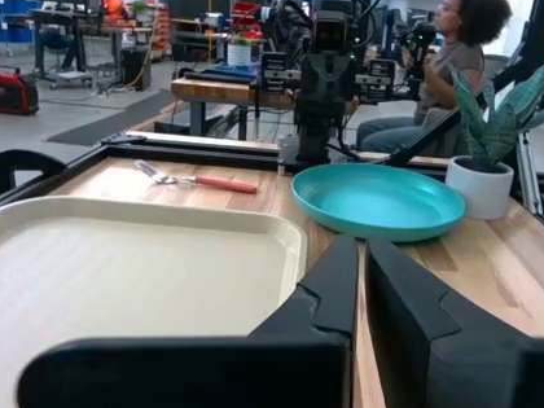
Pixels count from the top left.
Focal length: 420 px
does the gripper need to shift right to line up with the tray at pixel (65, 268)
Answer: No.
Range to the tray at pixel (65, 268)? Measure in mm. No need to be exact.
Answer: 410 millimeters.
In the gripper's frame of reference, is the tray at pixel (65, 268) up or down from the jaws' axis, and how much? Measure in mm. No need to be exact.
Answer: 163 millimeters down.
